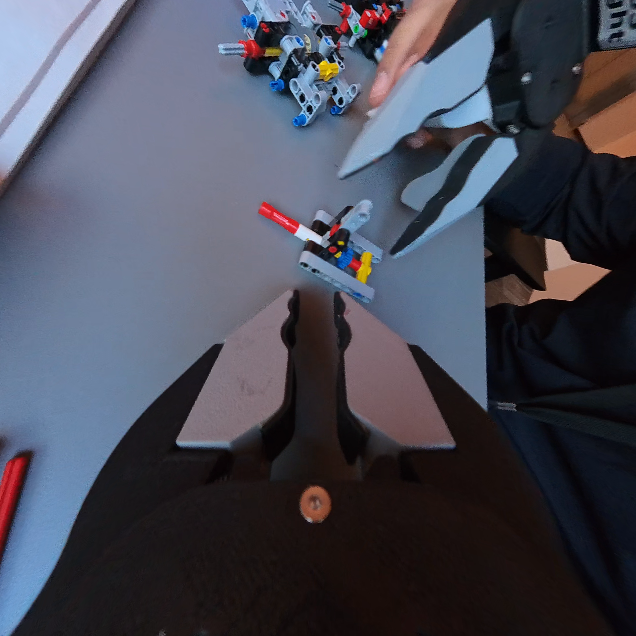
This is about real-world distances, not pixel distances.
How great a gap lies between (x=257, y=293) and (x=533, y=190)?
35.1 centimetres

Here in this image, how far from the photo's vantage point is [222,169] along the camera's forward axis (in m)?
0.147

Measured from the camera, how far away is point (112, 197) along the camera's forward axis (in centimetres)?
11.5

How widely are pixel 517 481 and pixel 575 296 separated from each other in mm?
2560

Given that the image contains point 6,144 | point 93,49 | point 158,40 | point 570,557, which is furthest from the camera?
point 570,557

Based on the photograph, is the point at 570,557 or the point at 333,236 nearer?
the point at 333,236

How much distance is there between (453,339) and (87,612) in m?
0.252

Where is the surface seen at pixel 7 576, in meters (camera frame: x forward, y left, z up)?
(0.080, 0.093, -0.077)

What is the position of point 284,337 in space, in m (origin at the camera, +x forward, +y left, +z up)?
(0.099, 0.013, -0.007)

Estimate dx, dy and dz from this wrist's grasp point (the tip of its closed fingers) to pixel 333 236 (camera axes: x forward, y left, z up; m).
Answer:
(0.003, -0.009, 0.033)

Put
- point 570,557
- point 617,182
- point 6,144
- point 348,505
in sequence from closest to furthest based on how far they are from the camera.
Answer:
1. point 348,505
2. point 6,144
3. point 570,557
4. point 617,182

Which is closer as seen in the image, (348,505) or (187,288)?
(348,505)

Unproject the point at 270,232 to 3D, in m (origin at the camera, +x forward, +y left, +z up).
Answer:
(0.156, 0.028, 0.050)

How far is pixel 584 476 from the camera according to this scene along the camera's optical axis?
0.234 m

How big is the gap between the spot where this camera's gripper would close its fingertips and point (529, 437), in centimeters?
28.2

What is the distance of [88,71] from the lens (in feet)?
0.397

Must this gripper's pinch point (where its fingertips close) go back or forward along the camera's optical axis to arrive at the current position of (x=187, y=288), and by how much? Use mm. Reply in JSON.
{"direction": "back", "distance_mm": 27}

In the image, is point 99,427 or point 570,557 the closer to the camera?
point 99,427

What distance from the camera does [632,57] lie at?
11.312ft

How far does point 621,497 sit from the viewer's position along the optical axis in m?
0.213

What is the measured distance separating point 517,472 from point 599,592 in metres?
0.317

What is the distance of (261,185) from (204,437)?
0.473ft

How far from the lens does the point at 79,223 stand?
0.353 ft

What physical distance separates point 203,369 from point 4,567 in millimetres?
82

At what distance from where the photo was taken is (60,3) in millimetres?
116

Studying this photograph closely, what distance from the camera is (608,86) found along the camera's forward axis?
369.1cm

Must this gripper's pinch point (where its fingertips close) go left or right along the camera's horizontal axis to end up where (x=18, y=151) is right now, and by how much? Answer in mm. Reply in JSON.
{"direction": "left", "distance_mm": 110}
